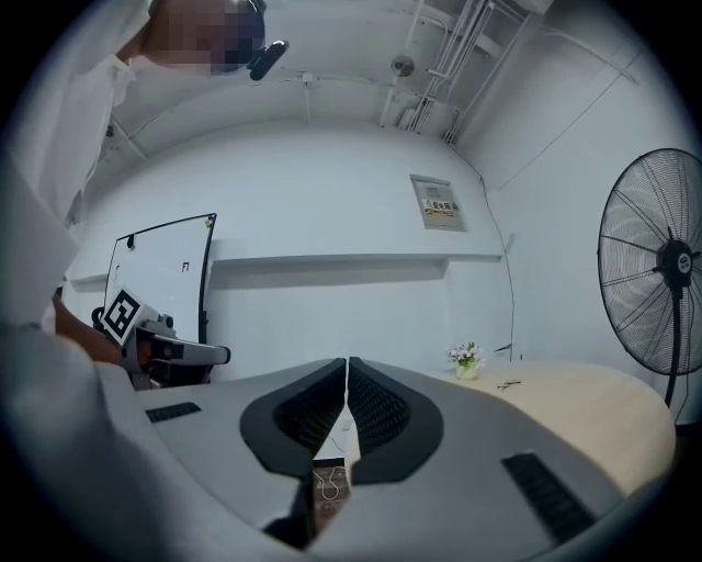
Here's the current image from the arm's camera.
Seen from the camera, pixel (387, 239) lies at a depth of 106 centimeters.
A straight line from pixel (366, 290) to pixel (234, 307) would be 90 centimeters long.
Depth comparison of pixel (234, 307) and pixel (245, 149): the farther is pixel (245, 149).
